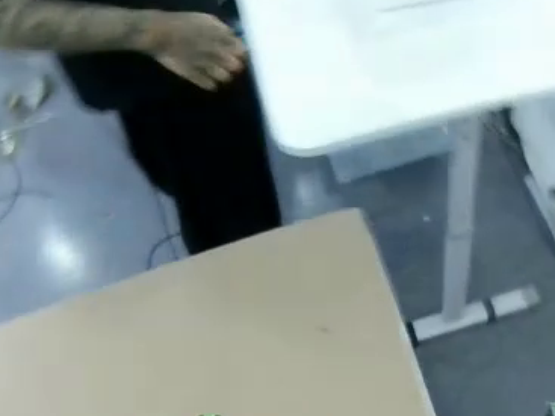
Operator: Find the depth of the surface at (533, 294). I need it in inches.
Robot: The range from the camera to the surface at (533, 294) is 62.9 inches.
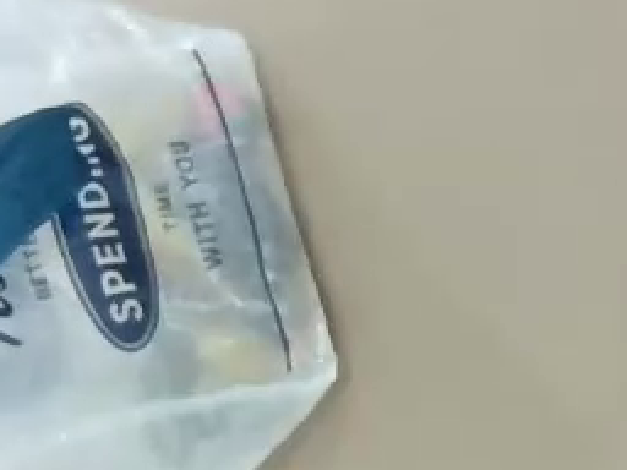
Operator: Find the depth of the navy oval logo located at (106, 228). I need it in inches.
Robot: The range from the camera to the navy oval logo located at (106, 228) is 15.1 inches.
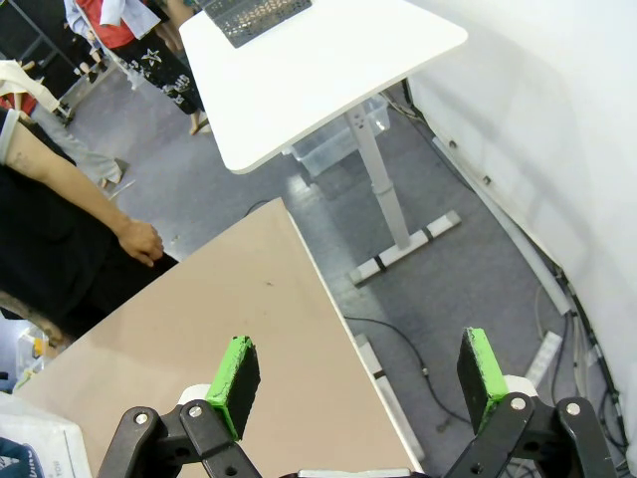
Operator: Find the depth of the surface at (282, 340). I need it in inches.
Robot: The range from the camera to the surface at (282, 340) is 18.4 inches.
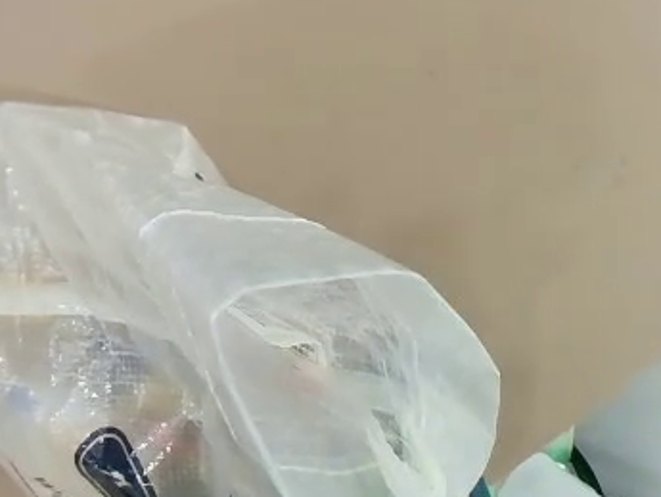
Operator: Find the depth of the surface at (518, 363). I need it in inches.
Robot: The range from the camera to the surface at (518, 363) is 23.2 inches.
